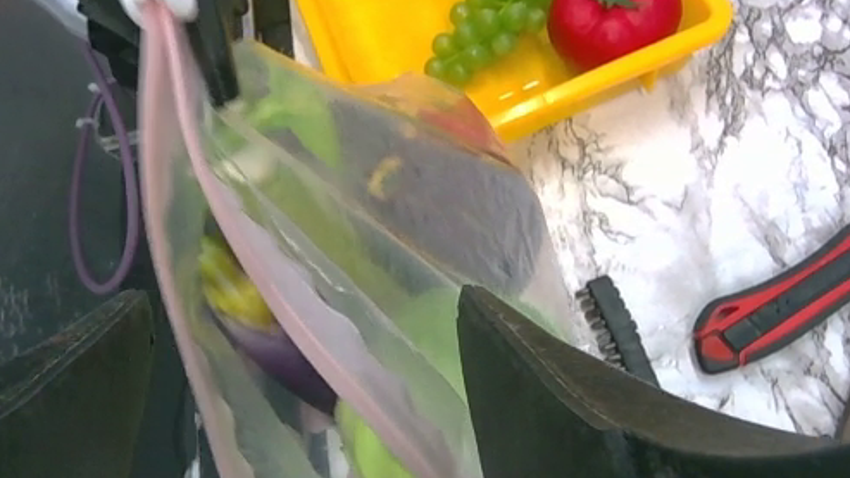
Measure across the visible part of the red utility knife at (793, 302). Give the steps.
Real size ≈ 3.3 cm
Edge pixels: (779, 276), (809, 330)
Apparent size = √((809 − 779)² + (330 − 276)²) = 62 px
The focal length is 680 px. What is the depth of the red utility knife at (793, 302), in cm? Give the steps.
Distance = focal length × real size / apparent size = 680 × 3.3 / 62 = 36.2 cm
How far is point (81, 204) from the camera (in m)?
0.566
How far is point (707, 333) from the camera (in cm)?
39.3
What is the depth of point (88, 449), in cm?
10.4
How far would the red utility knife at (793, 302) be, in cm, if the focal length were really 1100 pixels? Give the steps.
Distance = focal length × real size / apparent size = 1100 × 3.3 / 62 = 58.5 cm
